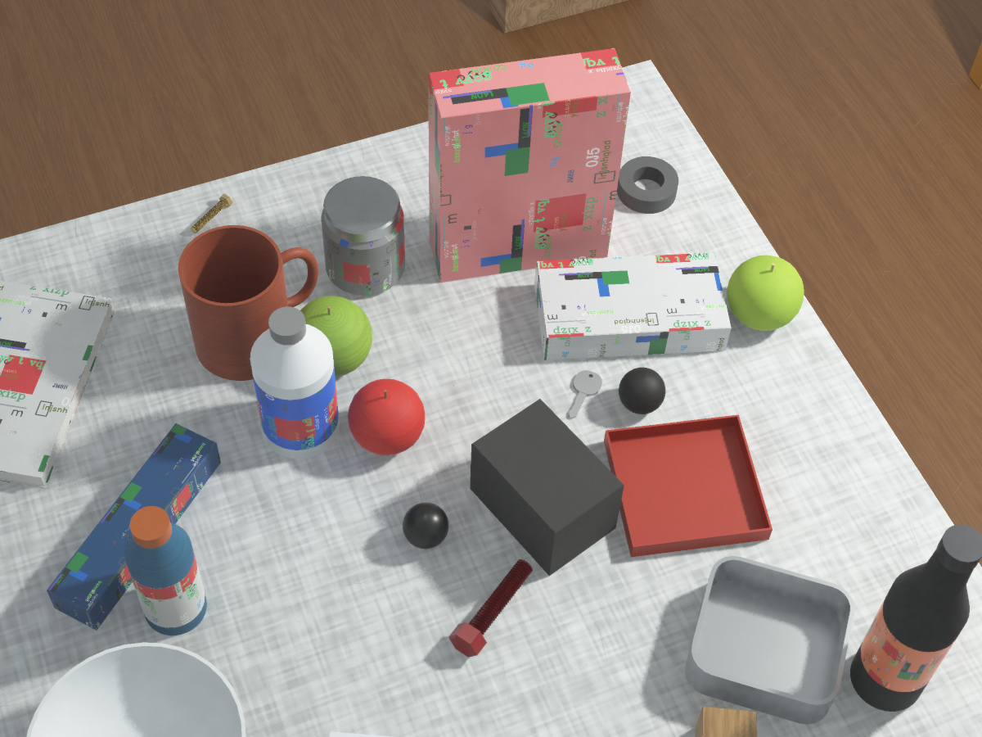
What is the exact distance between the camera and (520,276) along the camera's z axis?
151.5 cm

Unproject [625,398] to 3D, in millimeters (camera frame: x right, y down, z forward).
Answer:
(121, 27, 1403)

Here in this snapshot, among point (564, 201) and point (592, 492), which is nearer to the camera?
point (592, 492)

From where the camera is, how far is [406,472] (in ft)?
4.54

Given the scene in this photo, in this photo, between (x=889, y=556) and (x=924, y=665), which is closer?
(x=924, y=665)

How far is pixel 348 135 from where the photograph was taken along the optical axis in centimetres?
272.5

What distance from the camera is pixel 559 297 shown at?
145.4cm

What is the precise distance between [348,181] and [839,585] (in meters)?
0.57

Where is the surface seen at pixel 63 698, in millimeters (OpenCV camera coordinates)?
(-333, 257, 1212)

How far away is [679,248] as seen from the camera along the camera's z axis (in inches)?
60.64

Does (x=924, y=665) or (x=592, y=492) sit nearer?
(x=924, y=665)

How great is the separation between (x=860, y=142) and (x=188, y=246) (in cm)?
167.8

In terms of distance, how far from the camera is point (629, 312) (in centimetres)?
144.6

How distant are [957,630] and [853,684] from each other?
0.483 ft

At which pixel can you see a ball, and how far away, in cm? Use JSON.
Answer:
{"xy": [425, 525], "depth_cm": 131.1}

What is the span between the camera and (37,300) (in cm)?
145.8

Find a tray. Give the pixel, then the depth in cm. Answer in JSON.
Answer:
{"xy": [770, 639], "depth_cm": 129.8}

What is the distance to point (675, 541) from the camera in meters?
1.33

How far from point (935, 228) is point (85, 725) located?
1.85 m
